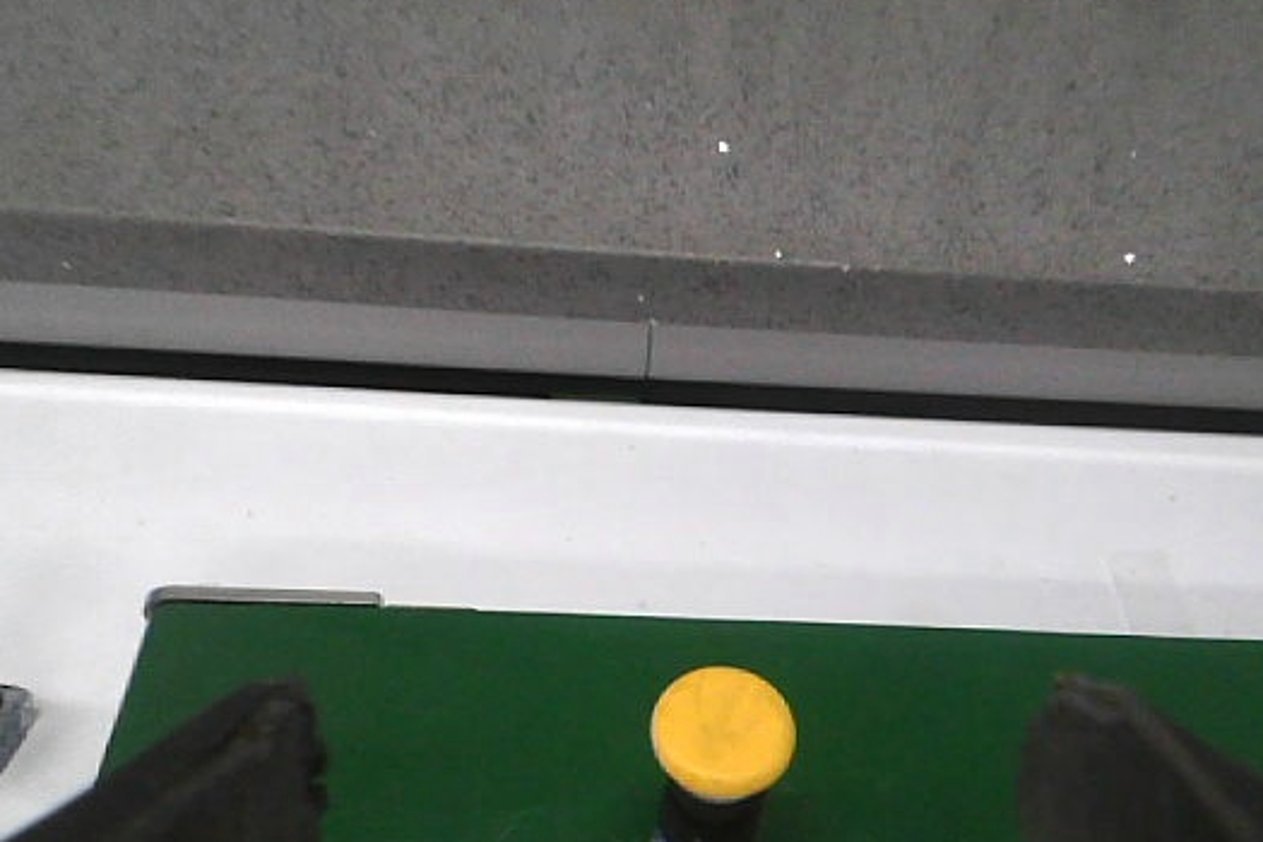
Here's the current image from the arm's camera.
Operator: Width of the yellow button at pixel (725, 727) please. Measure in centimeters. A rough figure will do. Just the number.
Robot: 4
